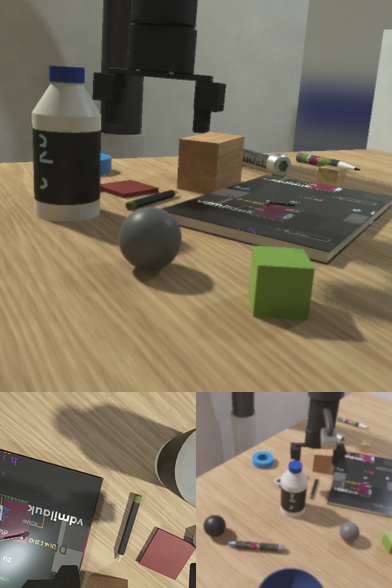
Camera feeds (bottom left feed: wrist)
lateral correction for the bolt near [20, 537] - Left.
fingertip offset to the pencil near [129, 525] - 0.3 centimetres to the left, then 0.9 centimetres up, then 6.9 centimetres forward.
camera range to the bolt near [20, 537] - 18.8 centimetres.
